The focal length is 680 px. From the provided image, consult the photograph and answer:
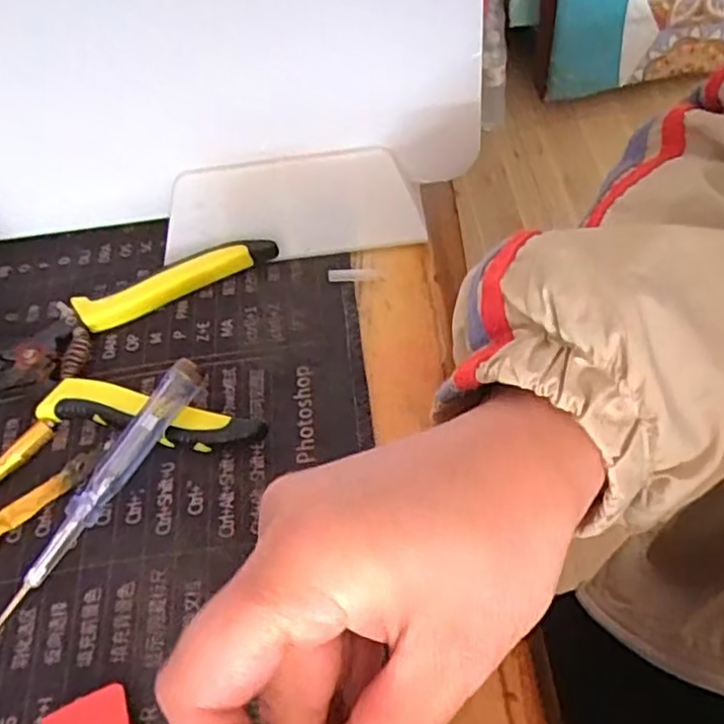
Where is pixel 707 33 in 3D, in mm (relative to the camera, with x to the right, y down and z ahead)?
(734, -698, 1441)

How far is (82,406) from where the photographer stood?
297mm

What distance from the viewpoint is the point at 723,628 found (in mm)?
302

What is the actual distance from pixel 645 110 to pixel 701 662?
4.784 feet

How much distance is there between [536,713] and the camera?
0.735 ft

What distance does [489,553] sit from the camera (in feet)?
0.548

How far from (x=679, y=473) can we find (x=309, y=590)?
0.121m

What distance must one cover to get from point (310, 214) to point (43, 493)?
7.04 inches

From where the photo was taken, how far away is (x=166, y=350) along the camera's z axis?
322 millimetres

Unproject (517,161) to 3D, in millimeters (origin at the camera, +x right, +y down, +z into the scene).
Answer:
(342, -442, 1493)

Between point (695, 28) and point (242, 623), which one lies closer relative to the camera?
point (242, 623)

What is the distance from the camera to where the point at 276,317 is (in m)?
0.330

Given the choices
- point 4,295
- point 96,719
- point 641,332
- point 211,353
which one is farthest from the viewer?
point 4,295

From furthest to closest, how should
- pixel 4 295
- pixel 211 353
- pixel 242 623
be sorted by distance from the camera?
pixel 4 295 > pixel 211 353 > pixel 242 623

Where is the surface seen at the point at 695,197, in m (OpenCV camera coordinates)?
(0.124, -0.061, 0.252)

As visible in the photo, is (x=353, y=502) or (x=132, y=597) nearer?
(x=353, y=502)

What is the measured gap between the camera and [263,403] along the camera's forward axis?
0.988 ft

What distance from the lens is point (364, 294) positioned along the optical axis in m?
0.336

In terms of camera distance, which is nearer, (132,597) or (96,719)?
(96,719)

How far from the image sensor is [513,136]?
59.71 inches

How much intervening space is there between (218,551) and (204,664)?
0.351ft

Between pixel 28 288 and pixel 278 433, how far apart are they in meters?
0.175

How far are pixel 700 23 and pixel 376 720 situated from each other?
1.647m
